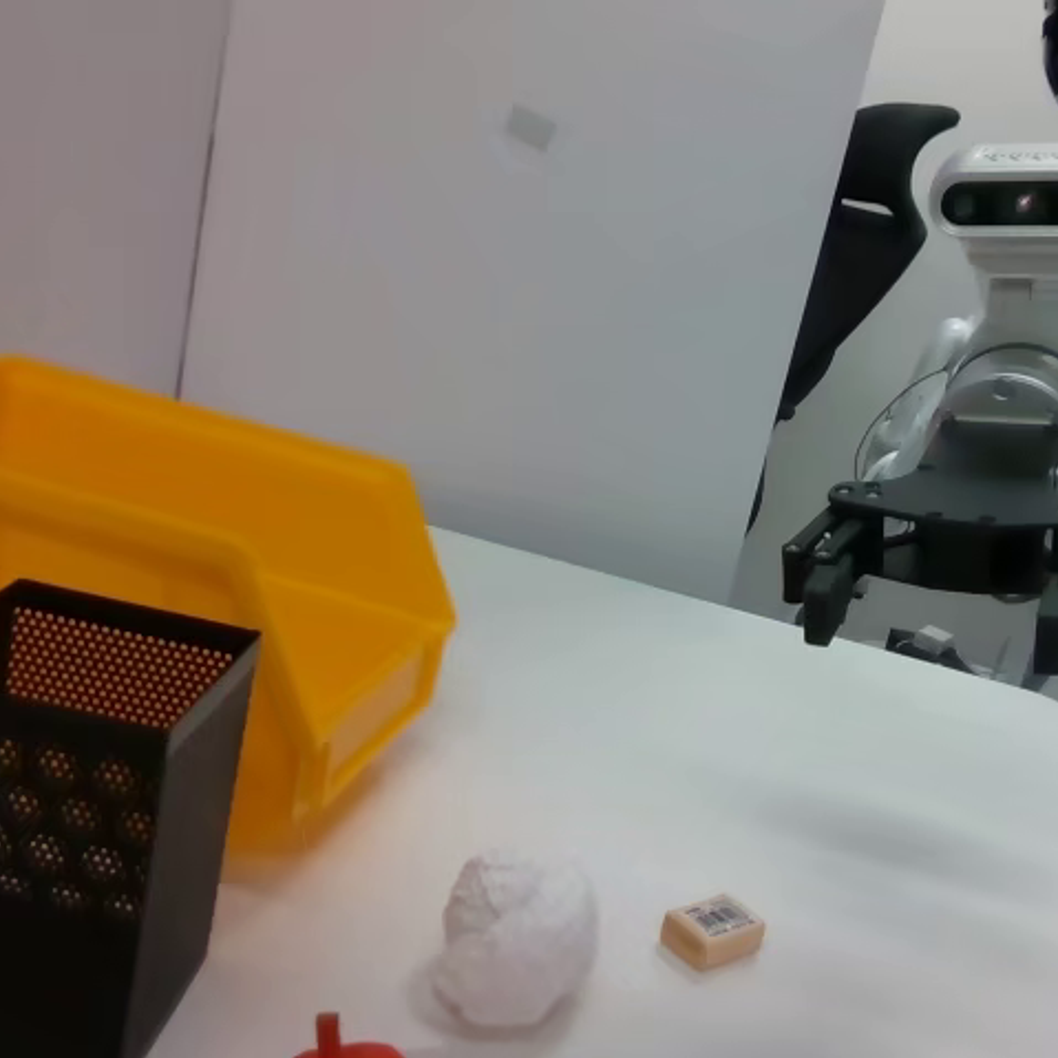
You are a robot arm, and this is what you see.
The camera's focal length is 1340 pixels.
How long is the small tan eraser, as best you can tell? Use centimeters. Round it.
4
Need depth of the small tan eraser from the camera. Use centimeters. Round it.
47
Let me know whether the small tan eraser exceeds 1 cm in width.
yes
